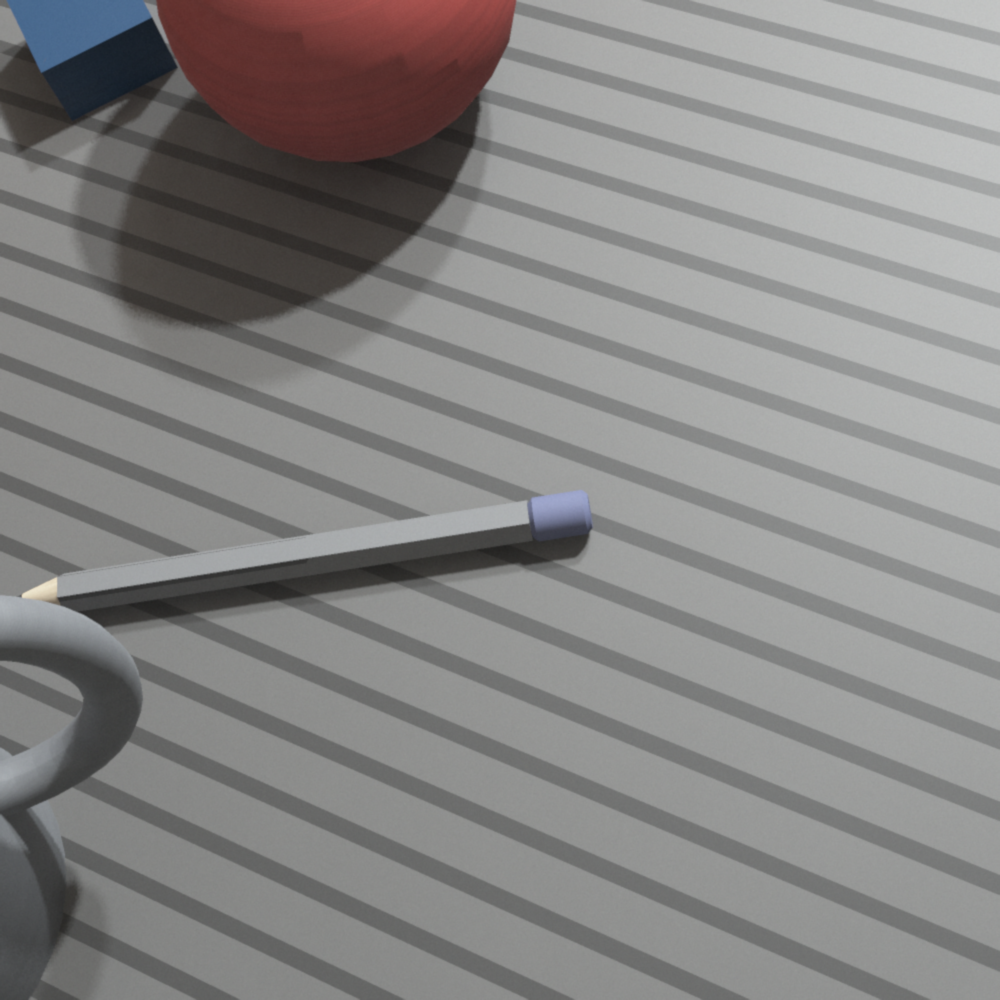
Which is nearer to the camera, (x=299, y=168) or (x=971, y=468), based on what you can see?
(x=971, y=468)

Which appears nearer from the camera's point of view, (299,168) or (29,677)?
(29,677)

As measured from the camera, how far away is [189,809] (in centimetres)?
31.5

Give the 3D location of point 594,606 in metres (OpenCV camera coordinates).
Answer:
(0.018, 0.021, 0.320)

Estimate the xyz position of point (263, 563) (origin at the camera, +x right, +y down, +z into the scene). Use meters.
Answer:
(-0.047, 0.013, 0.325)

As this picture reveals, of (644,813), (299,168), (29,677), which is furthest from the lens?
(299,168)

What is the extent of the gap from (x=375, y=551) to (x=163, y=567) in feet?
0.14

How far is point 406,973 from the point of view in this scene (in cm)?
29.7

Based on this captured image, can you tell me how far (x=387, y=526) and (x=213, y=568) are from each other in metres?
0.04

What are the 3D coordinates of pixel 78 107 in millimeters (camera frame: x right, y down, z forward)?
(-99, -92, 384)

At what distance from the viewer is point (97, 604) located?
1.081 feet

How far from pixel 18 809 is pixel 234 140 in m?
0.16

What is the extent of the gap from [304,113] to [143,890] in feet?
0.51

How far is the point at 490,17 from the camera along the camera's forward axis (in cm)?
33.0

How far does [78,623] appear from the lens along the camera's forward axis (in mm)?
253

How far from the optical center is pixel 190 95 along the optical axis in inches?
15.12

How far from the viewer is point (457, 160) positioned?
0.37 m

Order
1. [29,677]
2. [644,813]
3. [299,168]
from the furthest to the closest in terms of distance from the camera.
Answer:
[299,168]
[29,677]
[644,813]

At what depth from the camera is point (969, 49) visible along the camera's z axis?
0.36m

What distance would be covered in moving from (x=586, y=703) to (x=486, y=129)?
0.14 meters

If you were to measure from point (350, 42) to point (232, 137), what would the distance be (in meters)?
0.07

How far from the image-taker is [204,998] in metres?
0.30
